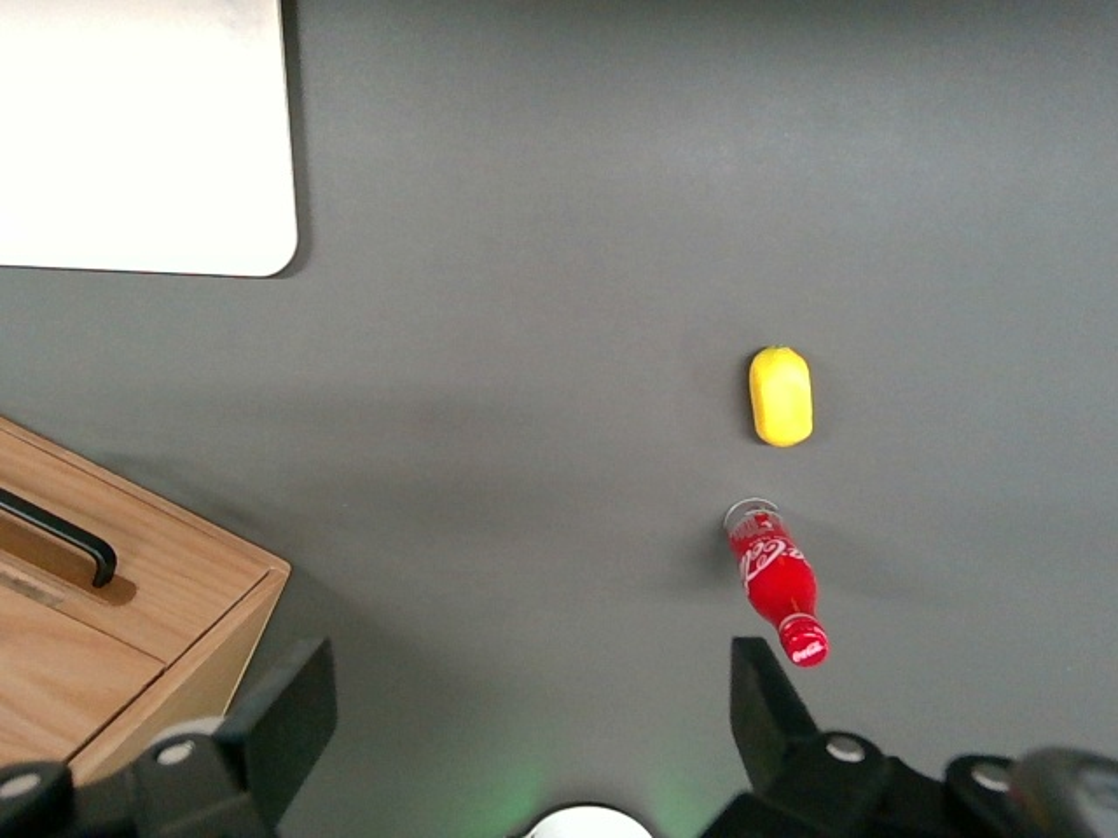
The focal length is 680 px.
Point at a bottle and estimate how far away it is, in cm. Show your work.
Pixel: (778, 580)
Endpoints: (749, 599), (808, 566)
Apparent span = sqrt((808 - 749)^2 + (599 - 566)^2) = 68 px
Real span: about 5.0 cm
Depth = focal length * real span / apparent span = 680 * 5.0 / 68 = 50.0 cm
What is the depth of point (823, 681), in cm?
64.5
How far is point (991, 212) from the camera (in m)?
0.518
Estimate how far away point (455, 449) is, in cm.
59.9
